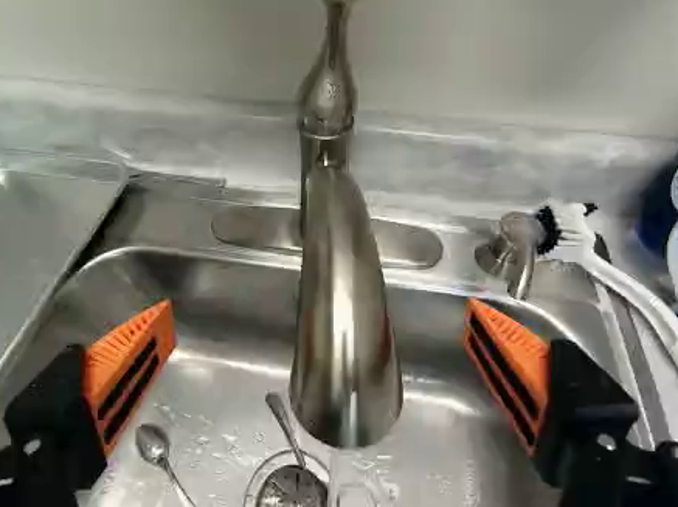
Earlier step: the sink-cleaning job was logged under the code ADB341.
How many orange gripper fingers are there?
There are two orange gripper fingers.
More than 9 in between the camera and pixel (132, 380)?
no
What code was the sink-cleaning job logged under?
ADB341
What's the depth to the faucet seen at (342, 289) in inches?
6.4 in
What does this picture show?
It shows a metal sink with a faucet in the middle, a spoon in the basin, a white-handled brush on the right, and a gripper's orange fingers on both sides.
